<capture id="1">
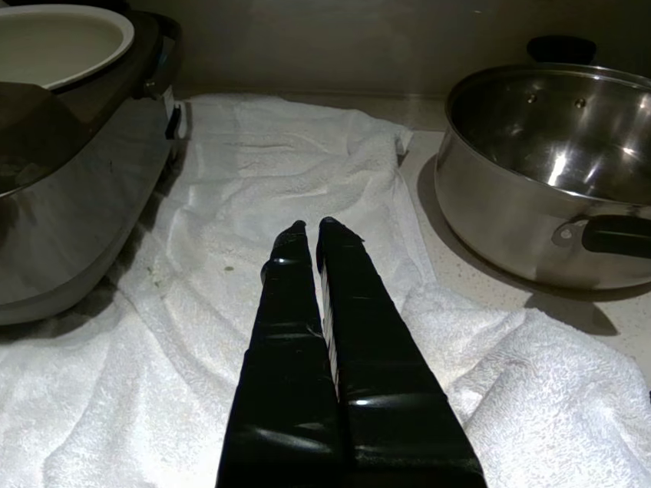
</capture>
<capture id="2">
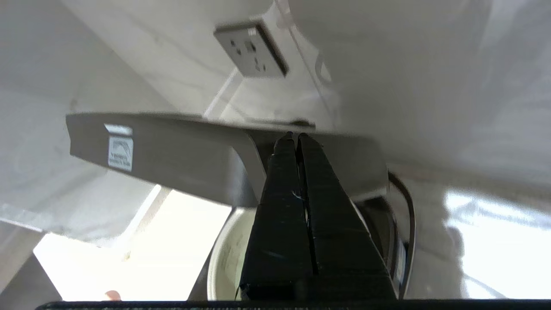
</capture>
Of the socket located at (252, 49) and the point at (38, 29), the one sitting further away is the point at (38, 29).
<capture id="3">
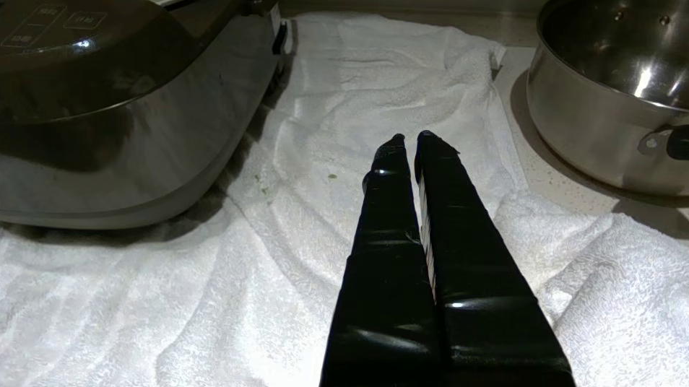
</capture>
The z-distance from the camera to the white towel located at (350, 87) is 0.563 m.
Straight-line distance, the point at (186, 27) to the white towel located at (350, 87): 0.238 m.
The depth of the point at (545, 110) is 0.464 m.
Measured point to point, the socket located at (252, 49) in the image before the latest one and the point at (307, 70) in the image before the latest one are 0.094 m apart.
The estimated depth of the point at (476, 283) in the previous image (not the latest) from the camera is 0.382 m.
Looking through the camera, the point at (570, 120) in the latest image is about 0.435 m away.
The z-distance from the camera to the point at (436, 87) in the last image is 0.560 m.
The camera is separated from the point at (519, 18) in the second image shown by 0.245 m.
